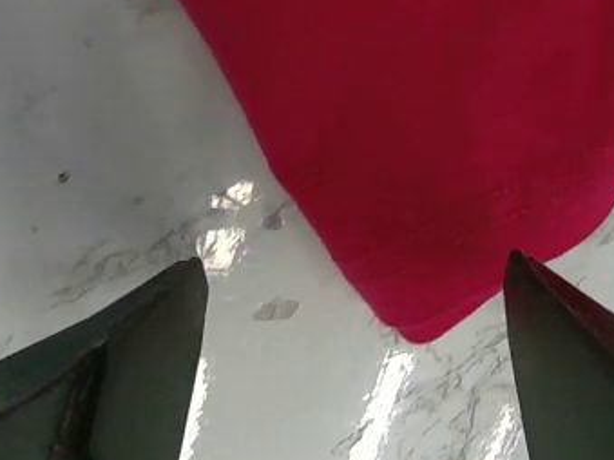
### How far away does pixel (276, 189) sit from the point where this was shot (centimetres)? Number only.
15.5

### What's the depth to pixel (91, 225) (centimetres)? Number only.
14.7

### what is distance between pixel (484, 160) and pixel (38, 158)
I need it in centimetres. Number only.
9.4

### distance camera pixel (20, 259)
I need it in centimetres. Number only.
14.6

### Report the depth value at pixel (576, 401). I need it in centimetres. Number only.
9.8

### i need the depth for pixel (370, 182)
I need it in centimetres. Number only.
15.6

